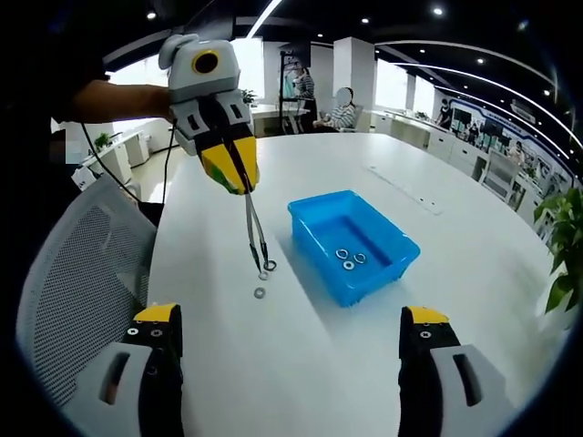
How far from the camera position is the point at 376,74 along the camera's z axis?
348.6 cm

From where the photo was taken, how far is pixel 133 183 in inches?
32.70

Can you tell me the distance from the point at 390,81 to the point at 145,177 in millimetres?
6129

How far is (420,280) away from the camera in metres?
0.227

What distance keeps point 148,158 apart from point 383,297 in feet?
15.570

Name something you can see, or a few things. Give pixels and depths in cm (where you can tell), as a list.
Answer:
- mesh office chair (82, 281)
- loose washers (261, 278): 24.1 cm

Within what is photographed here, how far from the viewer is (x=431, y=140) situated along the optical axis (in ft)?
6.293

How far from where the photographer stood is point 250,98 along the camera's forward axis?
2643mm

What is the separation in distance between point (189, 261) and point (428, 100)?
278.43 inches

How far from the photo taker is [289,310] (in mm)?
204

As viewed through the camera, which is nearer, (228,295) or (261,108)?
(228,295)

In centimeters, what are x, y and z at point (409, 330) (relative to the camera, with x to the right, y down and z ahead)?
(6.0, 5.6, 7.5)

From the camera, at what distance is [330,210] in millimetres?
323

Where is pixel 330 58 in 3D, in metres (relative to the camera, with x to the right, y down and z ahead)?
(0.878, -3.878, 3.274)

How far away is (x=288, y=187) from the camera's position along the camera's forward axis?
0.439m

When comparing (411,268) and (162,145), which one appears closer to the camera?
(411,268)

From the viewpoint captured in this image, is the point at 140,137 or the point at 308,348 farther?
the point at 140,137

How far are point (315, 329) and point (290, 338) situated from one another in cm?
3.0
